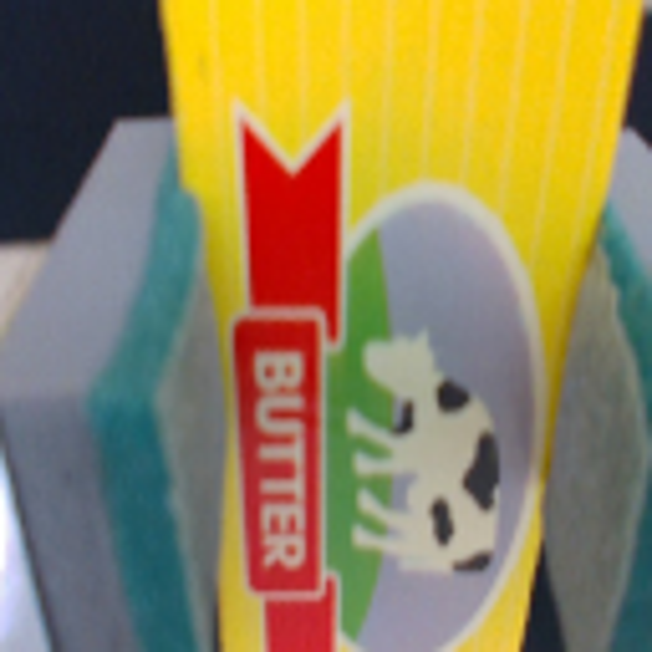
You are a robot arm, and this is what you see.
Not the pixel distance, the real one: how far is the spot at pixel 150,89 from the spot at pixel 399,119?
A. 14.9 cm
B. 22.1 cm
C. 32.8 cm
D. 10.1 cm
D
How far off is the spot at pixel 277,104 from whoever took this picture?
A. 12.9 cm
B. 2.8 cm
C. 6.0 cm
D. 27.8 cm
C
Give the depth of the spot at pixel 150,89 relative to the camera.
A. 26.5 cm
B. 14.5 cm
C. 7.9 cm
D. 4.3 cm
B
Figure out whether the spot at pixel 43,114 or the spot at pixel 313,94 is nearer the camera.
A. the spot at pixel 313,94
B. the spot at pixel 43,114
A
